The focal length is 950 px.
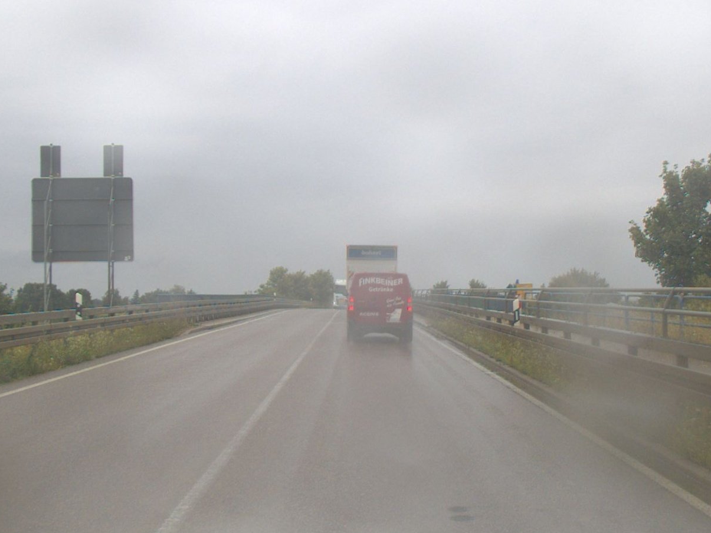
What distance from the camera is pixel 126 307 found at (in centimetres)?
2544

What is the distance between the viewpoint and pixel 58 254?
28673mm

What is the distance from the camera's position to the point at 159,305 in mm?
29458

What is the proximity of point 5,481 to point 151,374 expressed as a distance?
929 cm

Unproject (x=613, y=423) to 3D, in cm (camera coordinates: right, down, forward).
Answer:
(284, 165, 1039)

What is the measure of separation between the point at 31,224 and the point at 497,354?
1586cm

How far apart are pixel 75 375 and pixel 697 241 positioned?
82.6 feet

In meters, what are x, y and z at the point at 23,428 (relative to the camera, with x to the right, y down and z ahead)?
(-3.53, 1.65, 10.20)

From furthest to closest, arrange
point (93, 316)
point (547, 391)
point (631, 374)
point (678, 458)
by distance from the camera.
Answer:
1. point (93, 316)
2. point (547, 391)
3. point (631, 374)
4. point (678, 458)

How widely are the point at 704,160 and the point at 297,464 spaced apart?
28.7 m

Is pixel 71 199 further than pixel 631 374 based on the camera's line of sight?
Yes

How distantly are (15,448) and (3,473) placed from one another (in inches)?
60.8

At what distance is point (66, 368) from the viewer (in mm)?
17491

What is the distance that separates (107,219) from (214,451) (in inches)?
829

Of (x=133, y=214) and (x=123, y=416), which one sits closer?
(x=123, y=416)

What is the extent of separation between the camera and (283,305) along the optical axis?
79.6 metres

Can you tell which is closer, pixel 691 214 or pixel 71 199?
pixel 71 199

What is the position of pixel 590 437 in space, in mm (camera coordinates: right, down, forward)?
(2429, 1680, 9742)

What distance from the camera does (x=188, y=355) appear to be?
20.6 m

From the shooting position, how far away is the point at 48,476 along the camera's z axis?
7.61 metres

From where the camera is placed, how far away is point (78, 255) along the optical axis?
2867 cm

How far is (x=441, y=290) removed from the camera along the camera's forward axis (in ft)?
140

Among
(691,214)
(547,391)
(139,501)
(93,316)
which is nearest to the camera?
(139,501)
